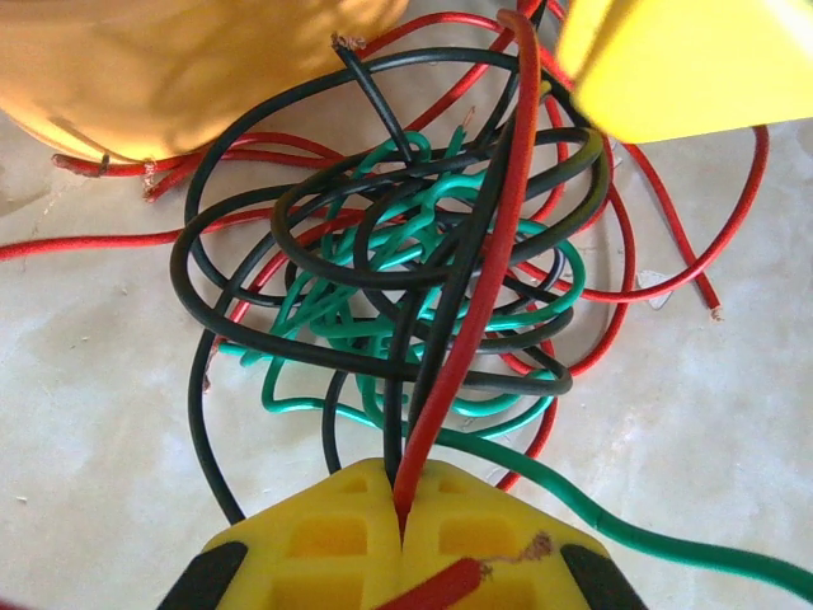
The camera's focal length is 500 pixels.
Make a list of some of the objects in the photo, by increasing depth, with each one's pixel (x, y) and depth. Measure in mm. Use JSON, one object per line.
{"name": "yellow plastic object", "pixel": [640, 70], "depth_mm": 76}
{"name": "yellow plastic object", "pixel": [125, 80], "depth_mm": 112}

